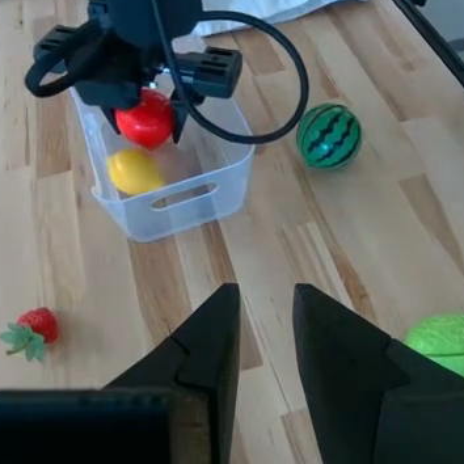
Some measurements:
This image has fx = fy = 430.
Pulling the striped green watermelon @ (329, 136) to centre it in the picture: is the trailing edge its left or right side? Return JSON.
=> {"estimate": "right"}
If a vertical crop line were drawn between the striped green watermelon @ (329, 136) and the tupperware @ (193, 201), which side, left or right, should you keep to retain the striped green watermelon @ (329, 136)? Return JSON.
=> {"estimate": "right"}
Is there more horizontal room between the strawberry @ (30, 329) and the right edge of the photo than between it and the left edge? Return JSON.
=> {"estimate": "yes"}
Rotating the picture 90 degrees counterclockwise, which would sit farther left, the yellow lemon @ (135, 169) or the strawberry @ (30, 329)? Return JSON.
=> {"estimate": "the yellow lemon"}
